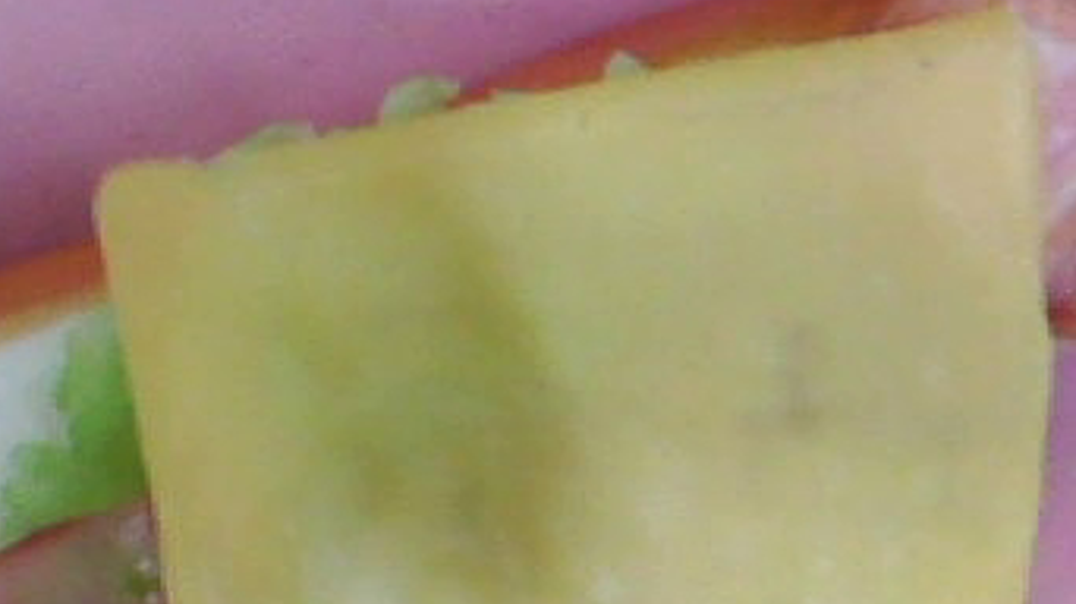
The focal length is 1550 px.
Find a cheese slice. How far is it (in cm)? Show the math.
Location: (593, 423)
Endpoints: (165, 577), (1047, 415)
Apparent size = √((1047 - 165)² + (577 - 415)²) = 897 px
Physical size ≈ 8.7 cm
Depth = focal length · physical size / apparent size = 1550 · 8.7 / 897 = 15.0 cm
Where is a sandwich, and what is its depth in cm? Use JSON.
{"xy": [725, 366], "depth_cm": 14.3}
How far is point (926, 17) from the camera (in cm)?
13.9
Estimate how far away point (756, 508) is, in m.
0.148
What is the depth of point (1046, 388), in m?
0.153
